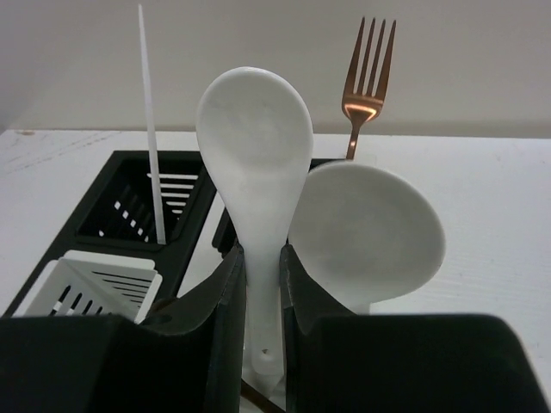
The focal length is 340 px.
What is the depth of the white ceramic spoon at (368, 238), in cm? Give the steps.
Physical size ≈ 6.3 cm
Endpoints: (307, 177), (418, 288)
Size in pixels = √((418 - 307)² + (288 - 177)²) = 157 px
Distance from the camera = focal length · physical size / size in pixels = 340 · 6.3 / 157 = 13.6 cm
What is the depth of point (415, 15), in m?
0.32
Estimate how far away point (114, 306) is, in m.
0.27
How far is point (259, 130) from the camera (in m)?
0.13
